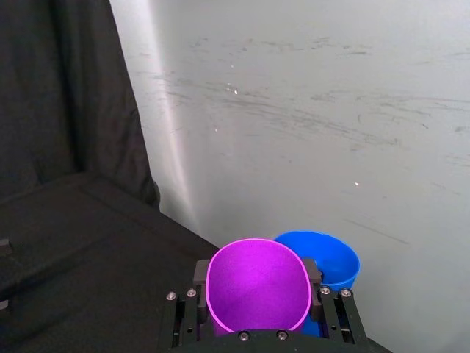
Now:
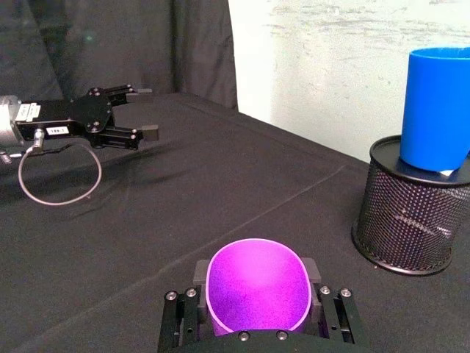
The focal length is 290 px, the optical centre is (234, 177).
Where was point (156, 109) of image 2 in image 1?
[51, 202]
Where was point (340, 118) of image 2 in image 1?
[252, 188]
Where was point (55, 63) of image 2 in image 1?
out of view
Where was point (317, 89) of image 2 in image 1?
[228, 159]
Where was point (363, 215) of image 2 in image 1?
out of view
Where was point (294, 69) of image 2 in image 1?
[204, 138]
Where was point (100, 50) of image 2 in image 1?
out of view
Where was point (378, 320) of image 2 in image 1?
out of view
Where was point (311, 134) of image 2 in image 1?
[228, 200]
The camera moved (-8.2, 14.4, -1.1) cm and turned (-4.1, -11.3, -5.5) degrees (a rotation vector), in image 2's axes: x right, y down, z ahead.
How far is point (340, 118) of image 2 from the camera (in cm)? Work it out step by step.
Match in image 1: (252, 188)
Lens distortion: small
With the camera's turn undone = (252, 188) rotated by (4.1, 11.3, 5.5) degrees = (311, 172)
Shift in y = 172 − 118 = 54 px
Pixels from centre = 172 − 177 = -5 px
Depth = (focal length × move down − pixels from centre × move ahead) / shift = (290 × 14.4 − (-5) × (-1.1)) / 54 = (4176 − 5.5) / 54 = 4170.5 / 54 = 77.2 cm
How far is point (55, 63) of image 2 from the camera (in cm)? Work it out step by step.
Match in image 1: out of view, so can't triangulate
Estimated depth ≈ 66.3 cm
